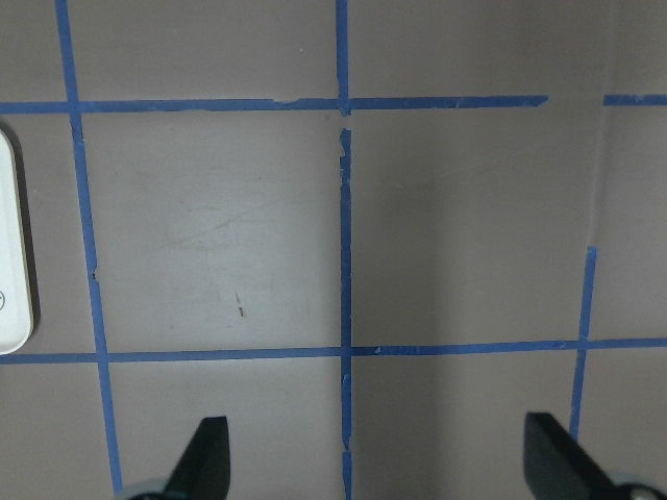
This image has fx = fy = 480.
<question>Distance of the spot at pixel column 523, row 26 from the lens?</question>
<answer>Roughly 42.5 centimetres from the viewpoint.</answer>
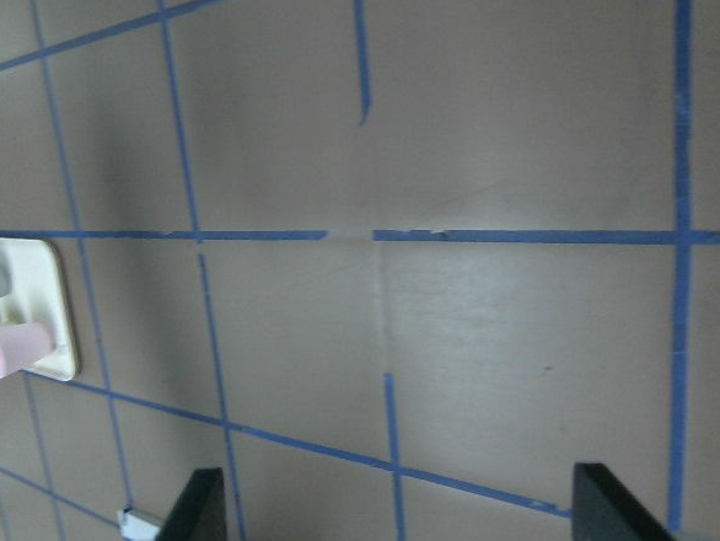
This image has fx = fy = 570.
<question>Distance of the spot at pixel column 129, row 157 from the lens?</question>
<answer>Roughly 69.3 centimetres from the viewpoint.</answer>
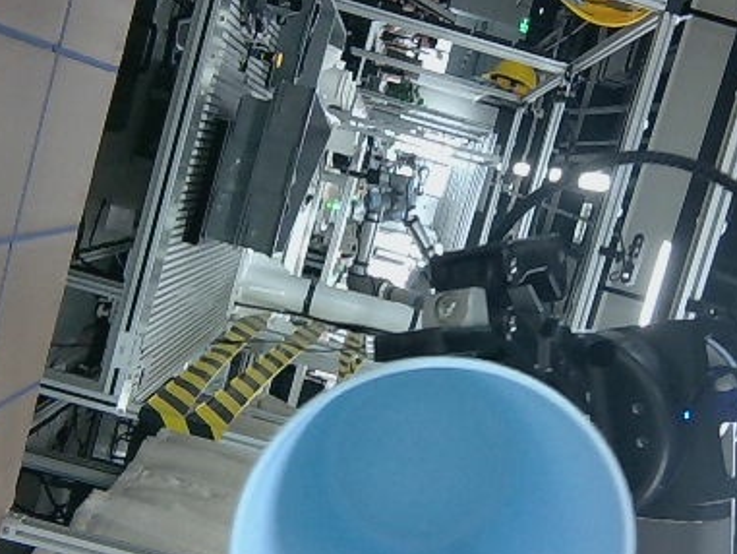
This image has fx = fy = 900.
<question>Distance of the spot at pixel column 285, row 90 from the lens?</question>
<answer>Roughly 209.9 centimetres from the viewpoint.</answer>
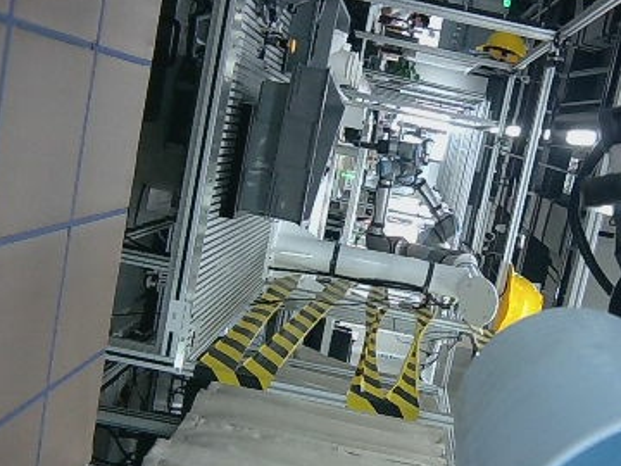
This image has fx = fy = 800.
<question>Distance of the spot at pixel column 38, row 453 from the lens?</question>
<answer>Roughly 120.4 centimetres from the viewpoint.</answer>
